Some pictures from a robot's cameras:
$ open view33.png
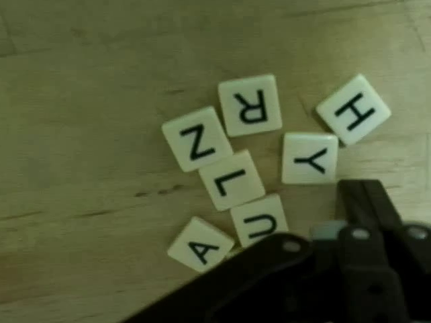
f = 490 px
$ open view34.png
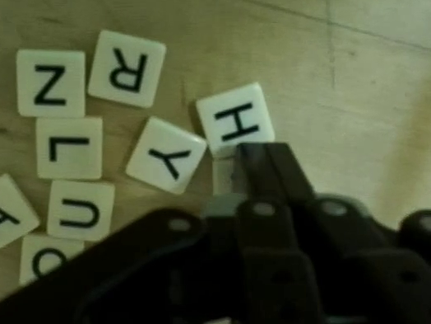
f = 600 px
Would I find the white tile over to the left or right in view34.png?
left

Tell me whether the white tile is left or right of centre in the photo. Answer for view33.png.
right

